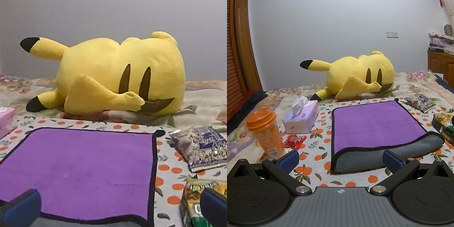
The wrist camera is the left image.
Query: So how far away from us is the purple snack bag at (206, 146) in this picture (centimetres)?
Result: It's 43.9 cm away.
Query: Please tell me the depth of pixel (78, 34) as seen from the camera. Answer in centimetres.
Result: Roughly 174.8 cm.
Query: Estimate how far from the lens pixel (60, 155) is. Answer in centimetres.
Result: I'd estimate 46.0 cm.
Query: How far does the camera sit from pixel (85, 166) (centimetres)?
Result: About 42.6 cm.
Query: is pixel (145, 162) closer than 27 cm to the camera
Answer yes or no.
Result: no
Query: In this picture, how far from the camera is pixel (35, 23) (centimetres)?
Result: About 177.9 cm from the camera.
